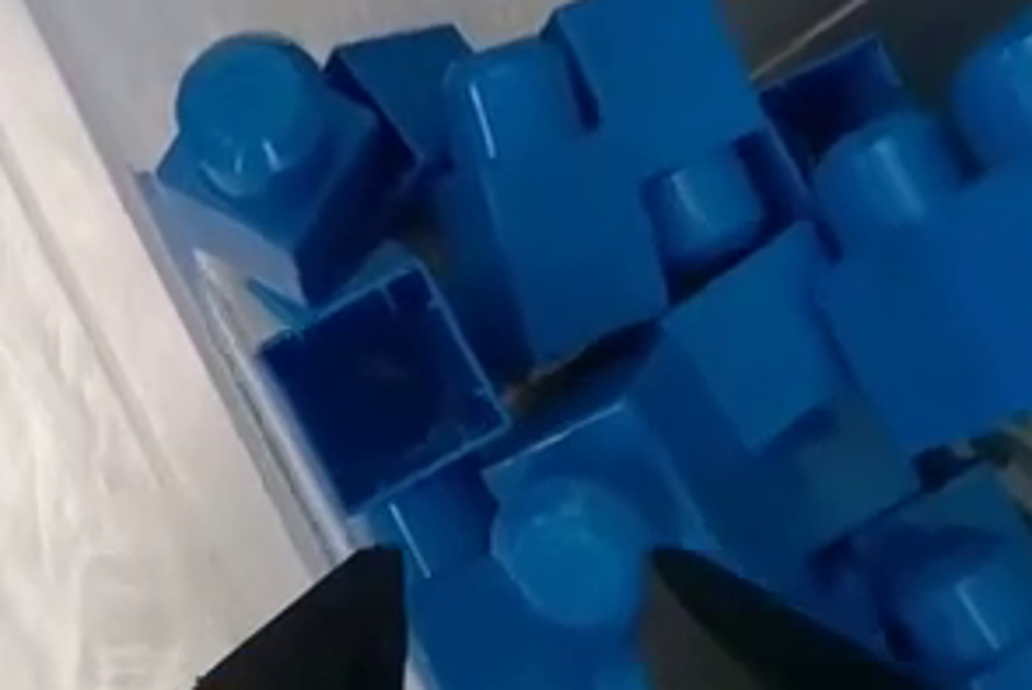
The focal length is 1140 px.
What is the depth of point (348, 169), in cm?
20.7
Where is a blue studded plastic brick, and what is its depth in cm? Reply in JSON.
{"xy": [1030, 278], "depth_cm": 18.2}
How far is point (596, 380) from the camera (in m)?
0.204
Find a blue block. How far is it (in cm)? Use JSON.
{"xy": [379, 380], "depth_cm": 18.6}
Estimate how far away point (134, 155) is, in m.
0.277
